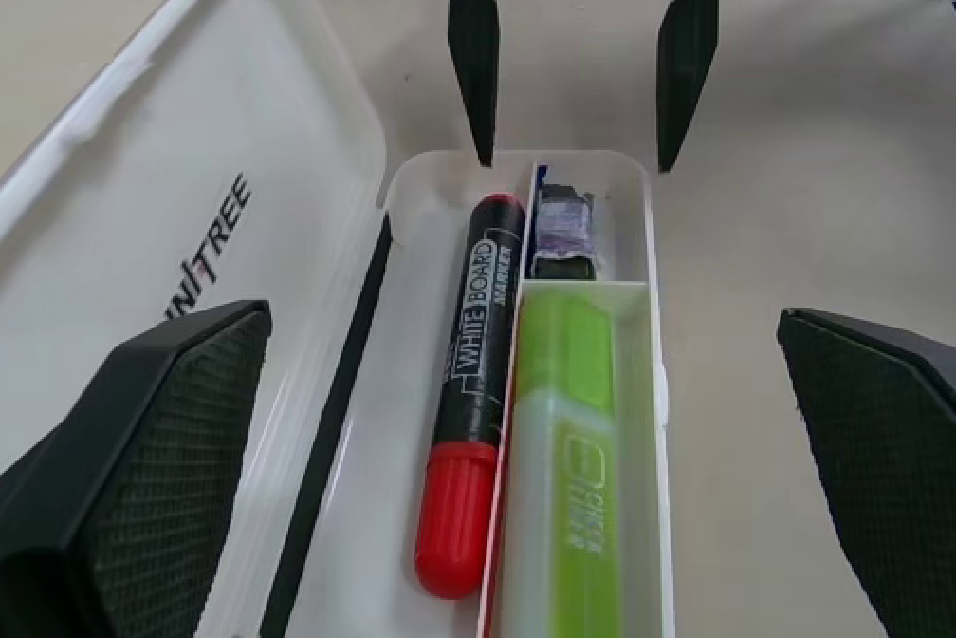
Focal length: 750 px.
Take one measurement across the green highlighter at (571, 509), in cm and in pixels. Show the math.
Real size ≈ 2.5 cm
Edge pixels: (507, 509), (615, 509)
Apparent size = 615 - 507 = 108 px
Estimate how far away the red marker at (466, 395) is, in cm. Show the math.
Real size ≈ 1.6 cm
Edge pixels: (443, 392), (504, 400)
Apparent size = sqrt((504 - 443)^2 + (400 - 392)^2) = 62 px
Distance = focal length * real size / apparent size = 750 * 1.6 / 62 = 19.4 cm
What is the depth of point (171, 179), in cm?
17.3
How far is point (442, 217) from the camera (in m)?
0.261
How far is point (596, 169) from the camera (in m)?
0.253
